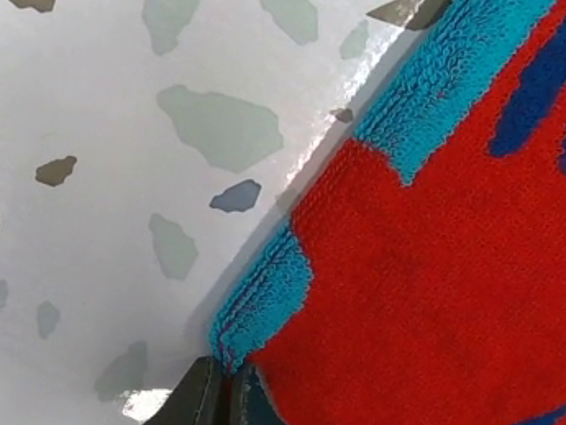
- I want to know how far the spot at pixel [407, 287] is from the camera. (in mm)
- 149 mm
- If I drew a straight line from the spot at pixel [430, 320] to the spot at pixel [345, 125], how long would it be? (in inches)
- 2.0 in
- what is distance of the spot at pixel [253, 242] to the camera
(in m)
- 0.143 m
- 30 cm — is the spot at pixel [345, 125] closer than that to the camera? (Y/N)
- Y
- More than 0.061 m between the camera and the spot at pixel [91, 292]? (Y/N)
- Y
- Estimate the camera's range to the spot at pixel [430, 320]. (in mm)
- 152 mm
